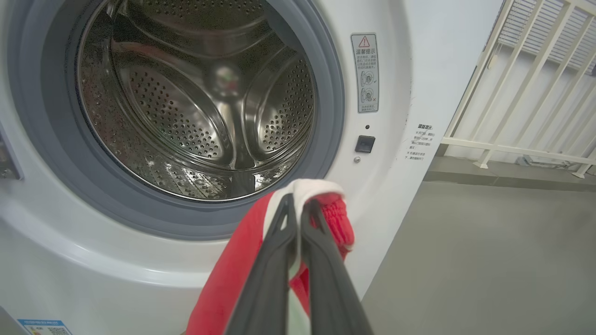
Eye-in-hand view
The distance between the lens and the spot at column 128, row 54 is 486mm.
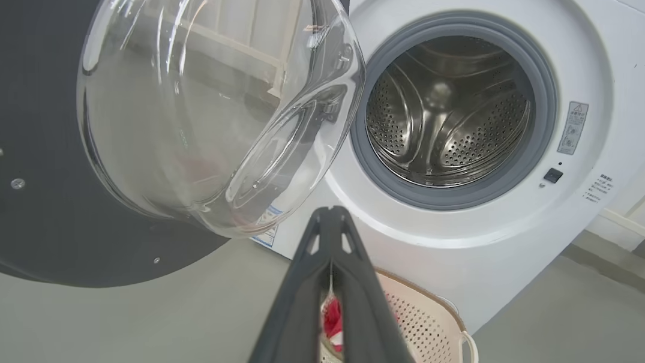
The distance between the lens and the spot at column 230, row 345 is 557mm.
